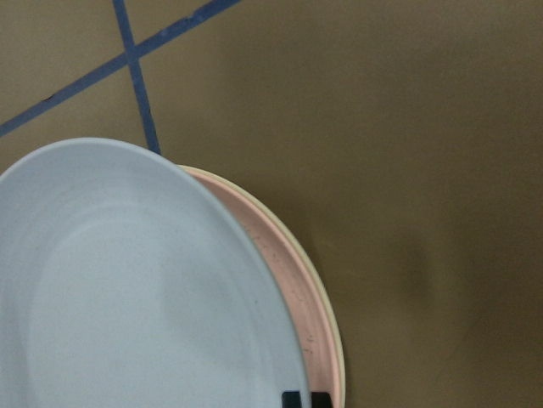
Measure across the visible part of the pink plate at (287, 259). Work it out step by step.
Real size ≈ 12.3 cm
Edges: (228, 181), (345, 385)
Size in pixels = √((345 − 228)² + (385 − 181)²) = 235 px
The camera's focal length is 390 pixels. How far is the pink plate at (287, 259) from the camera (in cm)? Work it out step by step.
Distance from the camera = focal length × real size ÷ size in pixels = 390 × 12.3 ÷ 235 = 20.4 cm
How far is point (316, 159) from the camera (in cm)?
22.7
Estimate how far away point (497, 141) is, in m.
0.189
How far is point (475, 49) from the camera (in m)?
0.191
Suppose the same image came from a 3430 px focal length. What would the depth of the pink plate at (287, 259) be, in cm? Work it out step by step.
Distance from the camera = focal length × real size ÷ size in pixels = 3430 × 12.3 ÷ 235 = 179.5 cm
